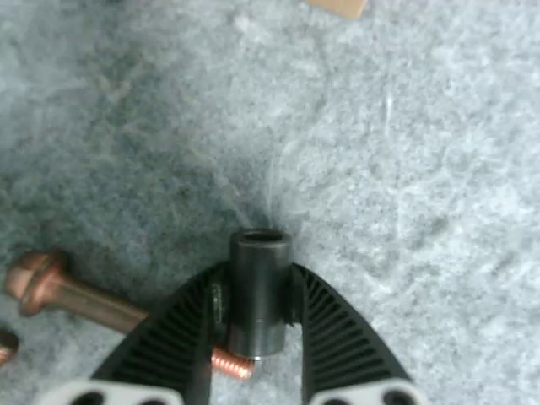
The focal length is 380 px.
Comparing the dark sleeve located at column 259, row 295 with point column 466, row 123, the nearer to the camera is the dark sleeve located at column 259, row 295.
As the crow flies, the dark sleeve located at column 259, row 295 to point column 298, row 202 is 3.3 cm.
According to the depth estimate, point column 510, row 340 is 12.4 cm from the camera.
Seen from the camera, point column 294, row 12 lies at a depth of 12.2 cm.
